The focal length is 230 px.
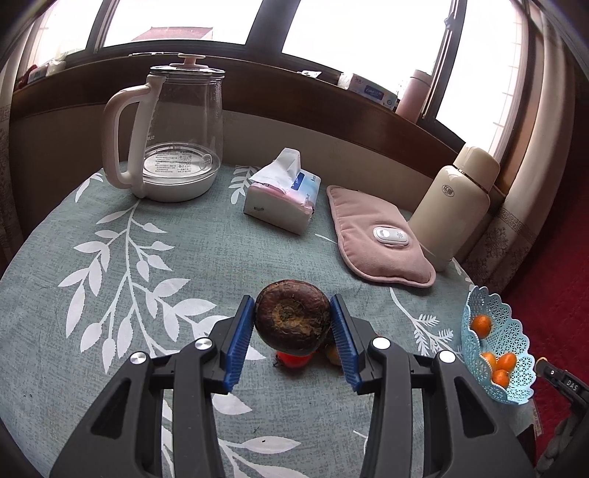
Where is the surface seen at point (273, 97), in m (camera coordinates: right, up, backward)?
(-0.039, 0.297, -0.395)

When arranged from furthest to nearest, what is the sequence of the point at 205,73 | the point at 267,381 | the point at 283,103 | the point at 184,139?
the point at 283,103, the point at 184,139, the point at 205,73, the point at 267,381

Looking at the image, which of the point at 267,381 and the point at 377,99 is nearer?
the point at 267,381

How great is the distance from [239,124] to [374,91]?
0.310 meters

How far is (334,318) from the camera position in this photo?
10.8 cm

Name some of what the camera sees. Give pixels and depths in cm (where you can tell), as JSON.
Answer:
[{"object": "dark brown round fruit", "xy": [291, 319], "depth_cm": 10.7}, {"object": "glass kettle", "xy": [176, 136]}, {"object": "tissue pack", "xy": [281, 199], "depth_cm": 29.2}, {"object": "small red fruit", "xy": [292, 360]}, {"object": "cream flask", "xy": [456, 210], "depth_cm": 31.3}, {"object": "basket", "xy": [493, 349]}]

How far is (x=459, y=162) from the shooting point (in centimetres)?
30.3

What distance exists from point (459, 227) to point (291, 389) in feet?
1.232

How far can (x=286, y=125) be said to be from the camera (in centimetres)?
43.6

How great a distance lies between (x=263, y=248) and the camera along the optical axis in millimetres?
265

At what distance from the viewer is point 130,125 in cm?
35.0

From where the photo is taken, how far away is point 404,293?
28.0cm

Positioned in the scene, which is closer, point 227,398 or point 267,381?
point 227,398

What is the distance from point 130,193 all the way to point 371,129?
503mm

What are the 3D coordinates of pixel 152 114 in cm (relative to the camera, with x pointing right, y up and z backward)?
(-16.9, 15.5, -20.4)

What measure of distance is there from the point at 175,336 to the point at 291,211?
208 millimetres

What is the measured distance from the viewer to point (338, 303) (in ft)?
0.362

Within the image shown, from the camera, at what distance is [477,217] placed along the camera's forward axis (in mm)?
312
